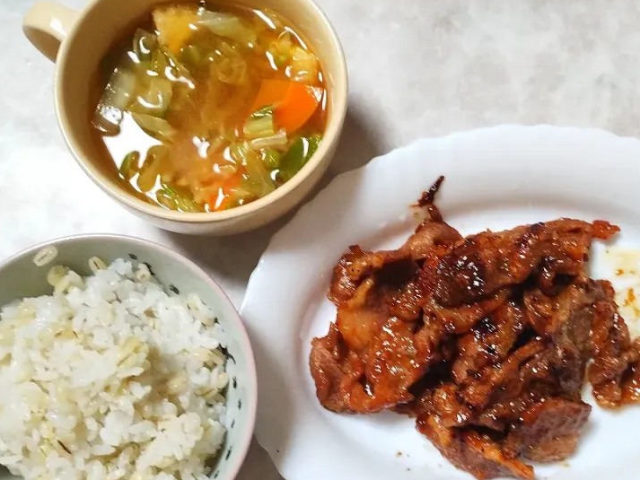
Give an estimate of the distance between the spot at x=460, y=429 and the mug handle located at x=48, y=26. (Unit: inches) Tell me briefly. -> Looks like 8.2 inches.
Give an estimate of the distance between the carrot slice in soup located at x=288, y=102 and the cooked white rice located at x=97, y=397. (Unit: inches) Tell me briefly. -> Looks like 5.0 inches.
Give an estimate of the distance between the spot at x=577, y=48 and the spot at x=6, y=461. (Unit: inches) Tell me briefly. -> Looks like 11.4 inches.
